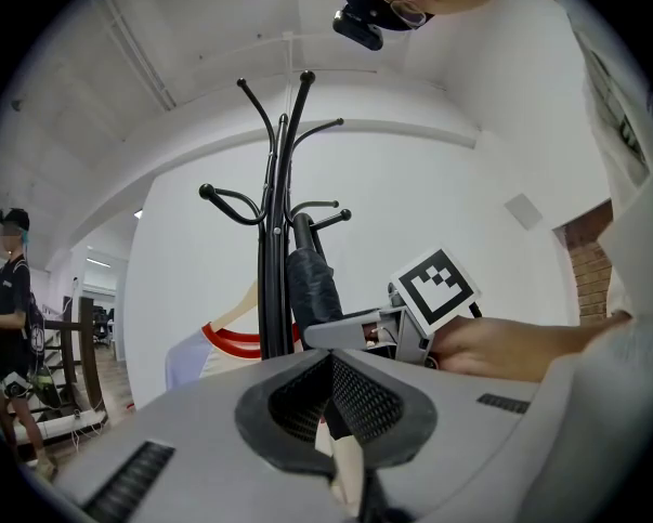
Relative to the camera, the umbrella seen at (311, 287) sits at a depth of 0.208 meters.
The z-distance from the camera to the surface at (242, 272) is 0.604 meters.
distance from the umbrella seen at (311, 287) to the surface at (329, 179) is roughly 0.652 meters
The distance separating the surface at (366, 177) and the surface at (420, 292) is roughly 0.726 meters.
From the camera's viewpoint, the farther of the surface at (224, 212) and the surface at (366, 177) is the surface at (366, 177).
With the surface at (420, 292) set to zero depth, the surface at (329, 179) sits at 0.578 meters.
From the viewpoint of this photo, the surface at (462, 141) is 0.772 meters away.
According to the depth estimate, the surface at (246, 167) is 0.763 meters from the camera.
